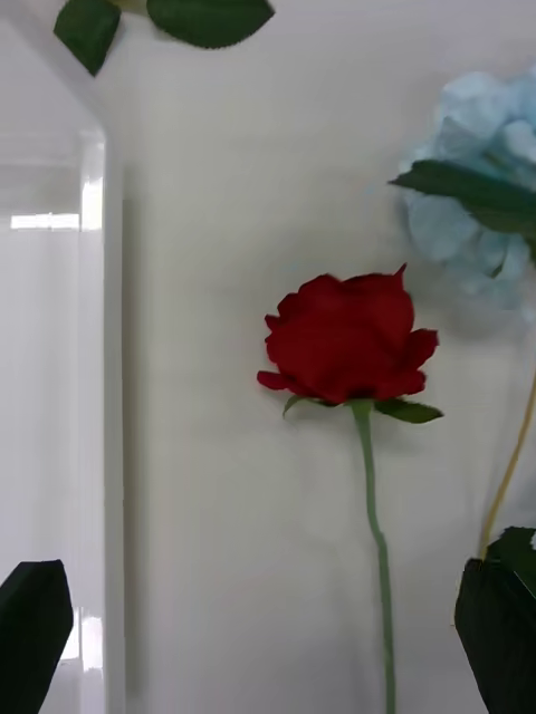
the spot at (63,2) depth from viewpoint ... 24.9 cm.
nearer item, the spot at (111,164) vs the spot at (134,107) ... The spot at (111,164).
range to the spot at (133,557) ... 24.3 cm.
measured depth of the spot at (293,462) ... 25.5 cm.
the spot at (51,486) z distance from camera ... 23.9 cm.
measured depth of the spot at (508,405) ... 27.1 cm.
